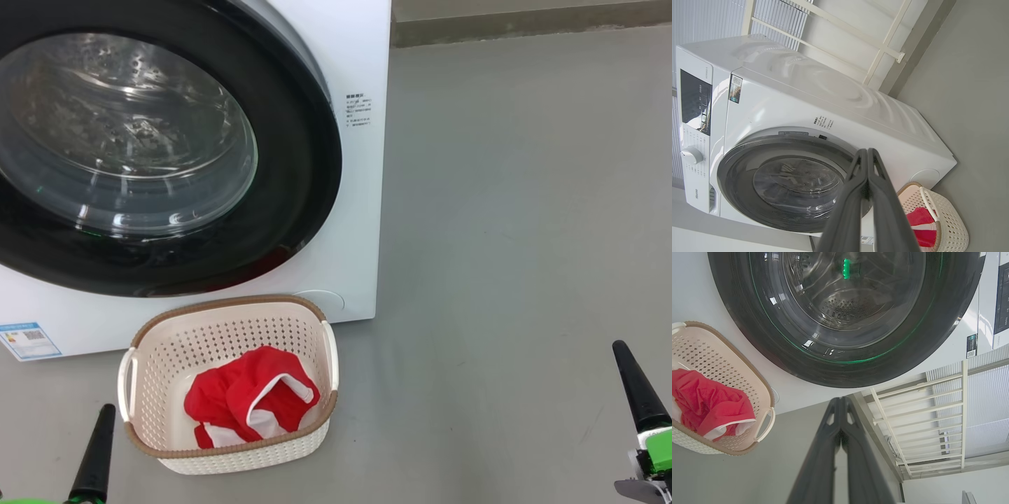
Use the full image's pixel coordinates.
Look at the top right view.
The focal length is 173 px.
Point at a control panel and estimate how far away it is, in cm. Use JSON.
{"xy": [695, 101], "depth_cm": 40.9}
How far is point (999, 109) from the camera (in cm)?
53.1
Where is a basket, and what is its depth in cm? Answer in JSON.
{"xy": [953, 228], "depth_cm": 45.5}
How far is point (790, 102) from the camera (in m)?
0.426
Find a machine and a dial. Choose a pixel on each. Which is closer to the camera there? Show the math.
Machine: pixel (848, 98), depth ≈ 59.5 cm
Dial: pixel (691, 154), depth ≈ 47.8 cm
Depths: 47.8 < 59.5
Answer: dial
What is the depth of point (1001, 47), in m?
0.600
